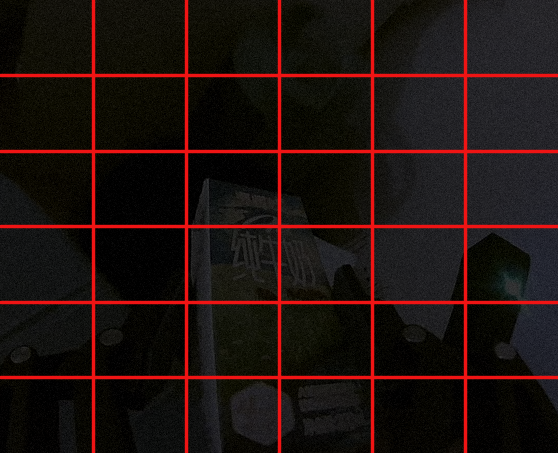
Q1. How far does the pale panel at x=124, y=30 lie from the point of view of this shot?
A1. 38.6 cm

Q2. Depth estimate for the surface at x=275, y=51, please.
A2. 35.1 cm

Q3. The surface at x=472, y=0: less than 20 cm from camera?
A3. No

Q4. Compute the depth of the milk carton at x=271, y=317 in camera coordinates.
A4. 10.5 cm

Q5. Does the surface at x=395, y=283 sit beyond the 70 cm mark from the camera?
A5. No

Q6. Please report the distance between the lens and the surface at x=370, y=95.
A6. 51.9 cm

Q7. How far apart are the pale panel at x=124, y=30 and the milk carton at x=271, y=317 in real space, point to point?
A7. 49.3 cm

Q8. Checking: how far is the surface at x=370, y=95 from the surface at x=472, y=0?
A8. 25.9 cm

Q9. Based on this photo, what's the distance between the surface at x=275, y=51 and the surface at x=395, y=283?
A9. 35.9 cm

